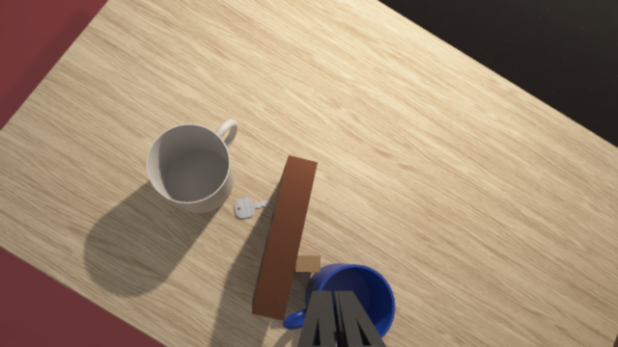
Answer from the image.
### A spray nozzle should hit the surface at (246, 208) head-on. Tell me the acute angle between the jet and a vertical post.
about 0°

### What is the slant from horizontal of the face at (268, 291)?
about 0°

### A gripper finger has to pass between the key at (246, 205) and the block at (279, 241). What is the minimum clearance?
about 0.5 centimetres

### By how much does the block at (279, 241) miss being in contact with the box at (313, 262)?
about 0.5 centimetres

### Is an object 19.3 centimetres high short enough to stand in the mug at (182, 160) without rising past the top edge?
nope

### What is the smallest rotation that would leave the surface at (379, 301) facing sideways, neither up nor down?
about 0°

